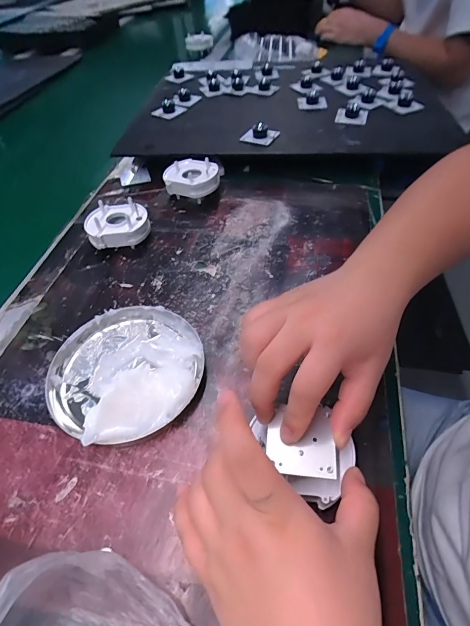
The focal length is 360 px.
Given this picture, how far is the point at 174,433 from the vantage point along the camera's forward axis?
0.274 metres

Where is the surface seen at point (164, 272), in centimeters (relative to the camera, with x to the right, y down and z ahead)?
(-7.8, -4.5, 39.1)

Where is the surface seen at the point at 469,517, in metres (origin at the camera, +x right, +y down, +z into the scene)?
(0.185, 0.161, 0.280)

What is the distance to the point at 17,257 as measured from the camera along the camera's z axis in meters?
0.851

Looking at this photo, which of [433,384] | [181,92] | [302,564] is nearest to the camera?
[302,564]

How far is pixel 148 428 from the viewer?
0.265 m

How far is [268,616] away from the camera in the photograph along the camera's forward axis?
0.153m

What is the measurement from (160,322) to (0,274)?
69.9 cm

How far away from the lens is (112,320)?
349mm

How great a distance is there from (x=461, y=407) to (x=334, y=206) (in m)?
0.310

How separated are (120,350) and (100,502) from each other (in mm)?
127

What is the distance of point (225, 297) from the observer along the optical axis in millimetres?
362

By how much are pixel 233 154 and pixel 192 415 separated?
36.6 cm

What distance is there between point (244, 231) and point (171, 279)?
0.111 m

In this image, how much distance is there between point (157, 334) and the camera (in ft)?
1.096

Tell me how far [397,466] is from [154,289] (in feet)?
0.884

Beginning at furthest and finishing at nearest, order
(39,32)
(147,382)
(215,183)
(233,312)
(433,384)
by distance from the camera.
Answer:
(39,32) → (433,384) → (215,183) → (233,312) → (147,382)

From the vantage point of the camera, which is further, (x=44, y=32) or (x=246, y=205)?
(x=44, y=32)

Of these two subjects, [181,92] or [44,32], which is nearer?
[181,92]

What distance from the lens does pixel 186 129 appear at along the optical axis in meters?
0.537

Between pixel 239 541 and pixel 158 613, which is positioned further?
pixel 158 613

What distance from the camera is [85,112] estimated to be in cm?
72.5

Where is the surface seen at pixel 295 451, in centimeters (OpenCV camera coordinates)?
(3.7, 8.5, 21.8)
